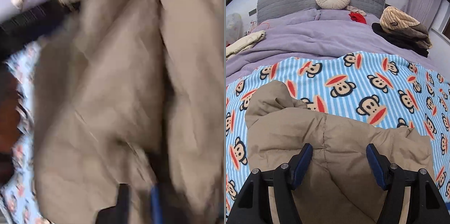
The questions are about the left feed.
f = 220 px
**Can you tell how far the tan padded jacket @ (x=145, y=75) is from the camera?**
131 millimeters

**Can you tell how far point (x=140, y=160) is from the camera?**
120 millimeters

**Can you tell how far point (x=192, y=104) is from the camera?**
110 millimeters

**Can you tell how far point (x=202, y=186) is from the camera?**
100 millimeters

**Can you tell how far point (x=159, y=145) is from the camera?**
125 millimeters

**Can you tell how far point (x=132, y=113) is from the camera?**
128 millimeters

